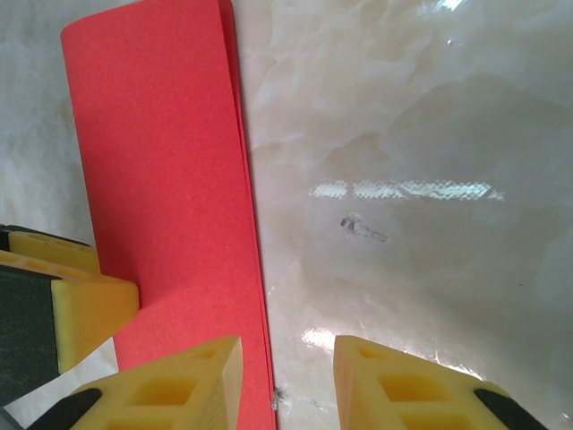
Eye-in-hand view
- What is the forward (approach-axis) distance from the jaw tips to the red paper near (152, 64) (mm)?
- 94 millimetres more.
- Is the closest approach of the TCP's axis to the red paper within 49 millimetres? Write 1 for yes and 0 for no.
- 0
